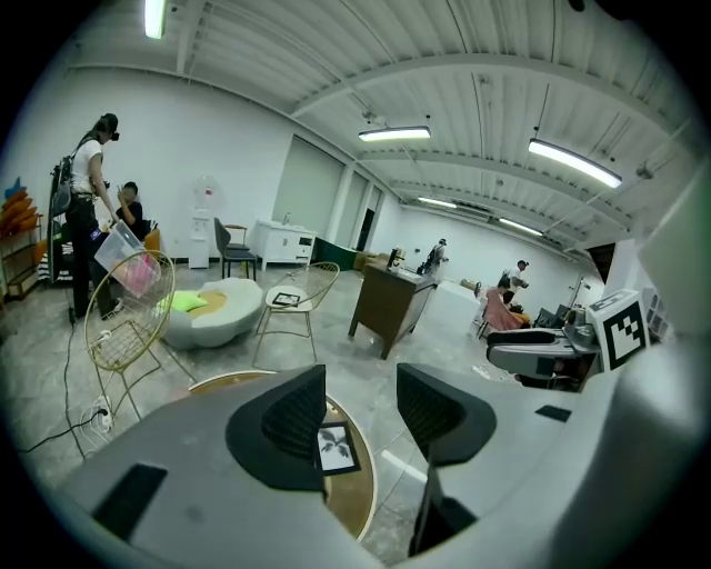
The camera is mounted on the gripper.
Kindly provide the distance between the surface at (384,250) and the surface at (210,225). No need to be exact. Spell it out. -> four hundred ninety-two centimetres
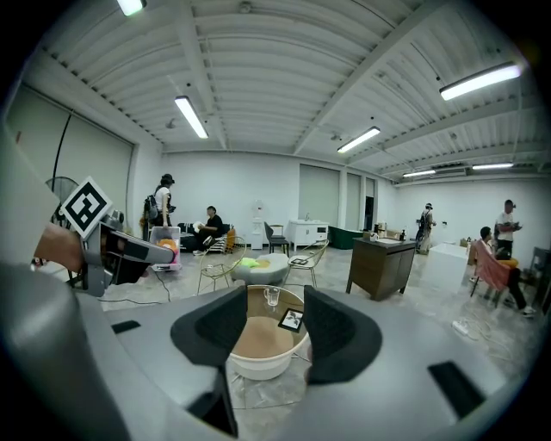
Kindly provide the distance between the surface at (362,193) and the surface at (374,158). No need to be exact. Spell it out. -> one hundred thirty-four centimetres
